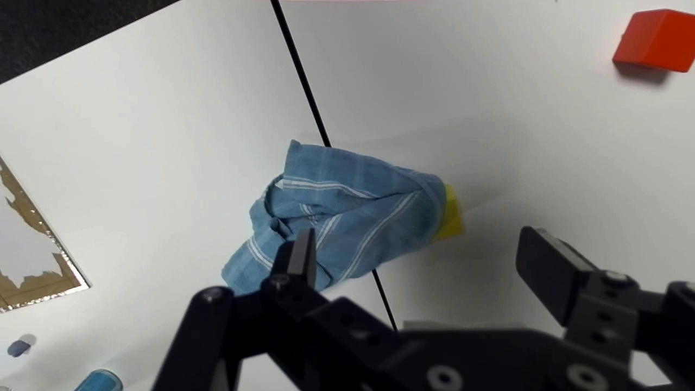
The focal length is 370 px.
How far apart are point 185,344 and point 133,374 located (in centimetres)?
77.1

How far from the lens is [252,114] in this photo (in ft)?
1.60

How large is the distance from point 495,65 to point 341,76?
7.13 inches

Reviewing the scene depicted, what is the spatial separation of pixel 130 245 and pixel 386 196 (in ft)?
1.37

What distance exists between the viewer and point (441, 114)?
461mm

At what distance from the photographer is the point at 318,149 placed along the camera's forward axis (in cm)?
48.4

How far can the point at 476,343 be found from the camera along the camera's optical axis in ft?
0.27

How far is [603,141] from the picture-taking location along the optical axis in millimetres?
450

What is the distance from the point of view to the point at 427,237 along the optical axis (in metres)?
0.47

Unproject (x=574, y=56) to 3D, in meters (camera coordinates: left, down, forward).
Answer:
(-0.263, -0.157, 0.419)

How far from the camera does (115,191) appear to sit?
556 mm

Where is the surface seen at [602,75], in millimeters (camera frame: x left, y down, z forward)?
(-296, -136, 423)

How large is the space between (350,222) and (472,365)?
382 mm

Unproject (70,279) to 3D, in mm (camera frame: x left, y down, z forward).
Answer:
(461, 144, 632)

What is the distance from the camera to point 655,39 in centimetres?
36.4

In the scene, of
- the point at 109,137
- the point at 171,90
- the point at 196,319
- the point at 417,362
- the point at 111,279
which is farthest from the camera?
the point at 111,279

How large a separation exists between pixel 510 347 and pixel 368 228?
0.38 metres

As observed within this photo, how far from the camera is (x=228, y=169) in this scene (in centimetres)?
52.1

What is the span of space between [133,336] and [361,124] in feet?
1.83

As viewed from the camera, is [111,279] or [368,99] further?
[111,279]

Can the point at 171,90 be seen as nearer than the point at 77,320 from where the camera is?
Yes

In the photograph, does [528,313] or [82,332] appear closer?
[528,313]

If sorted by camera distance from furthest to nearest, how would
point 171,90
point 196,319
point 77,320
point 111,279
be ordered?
point 77,320 > point 111,279 > point 171,90 > point 196,319
